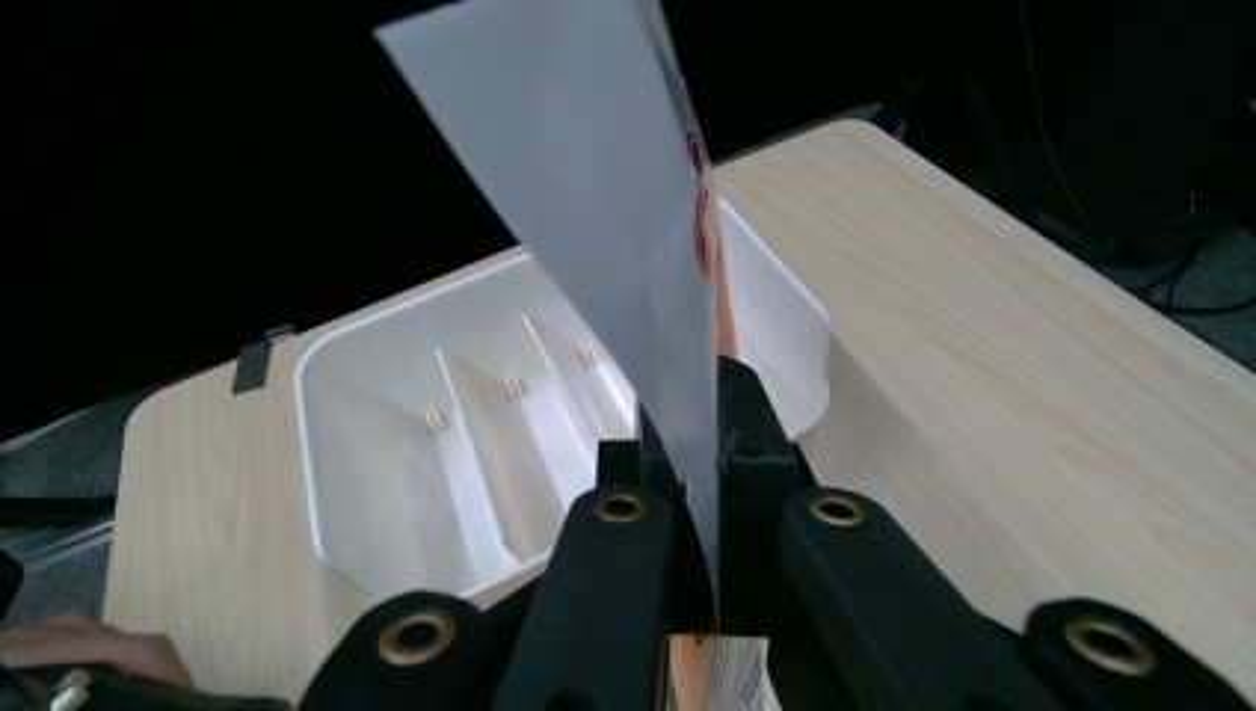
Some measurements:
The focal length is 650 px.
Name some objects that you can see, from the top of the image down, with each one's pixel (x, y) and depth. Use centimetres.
1. black clip: [253, 362], 45.1 cm
2. white plastic tray: [448, 436], 37.9 cm

